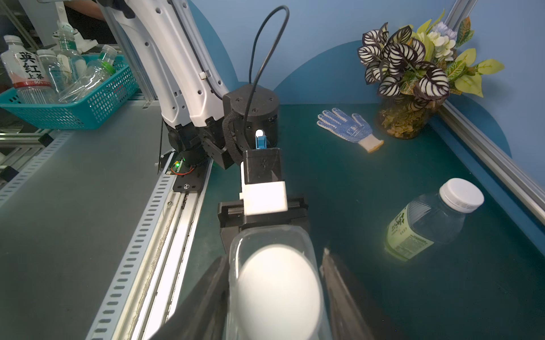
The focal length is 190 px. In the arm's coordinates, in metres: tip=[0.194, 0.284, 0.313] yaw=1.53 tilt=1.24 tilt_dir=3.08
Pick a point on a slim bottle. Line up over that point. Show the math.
Slim bottle: at (427, 223)
Going straight down, the gripper lands at: (283, 269)
Error right in the picture ≈ 0.230 m
Error up in the picture ≈ 0.106 m
Picture right, in the arm's axes = (cos(yaw), sin(yaw)) = (cos(1.53), sin(1.53)) = (0.041, 0.999)
Picture up, in the arm's axes = (-sin(yaw), cos(yaw)) = (-0.999, 0.041)
Move = error right × picture right + error up × picture up = 0.230 × (0.041, 0.999) + 0.106 × (-0.999, 0.041) = (-0.096, 0.234) m
Target = tip + move = (0.194, 0.284) + (-0.096, 0.234) = (0.098, 0.518) m
Length of the move = √((-0.096)² + 0.234²) = 0.253 m
Lined up already (within 0.02 m)? 0.253 ≥ 0.02, so no
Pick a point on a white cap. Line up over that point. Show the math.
White cap: at (461, 194)
Going straight down, the gripper lands at: (283, 269)
Error right in the picture ≈ 0.244 m
Error up in the picture ≈ 0.115 m
Picture right, in the arm's axes = (cos(yaw), sin(yaw)) = (cos(1.53), sin(1.53)) = (0.041, 0.999)
Picture up, in the arm's axes = (-sin(yaw), cos(yaw)) = (-0.999, 0.041)
Move = error right × picture right + error up × picture up = 0.244 × (0.041, 0.999) + 0.115 × (-0.999, 0.041) = (-0.105, 0.248) m
Target = tip + move = (0.194, 0.284) + (-0.105, 0.248) = (0.089, 0.532) m
Length of the move = √((-0.105)² + 0.248²) = 0.269 m
Lined up already (within 0.02 m)? 0.269 ≥ 0.02, so no
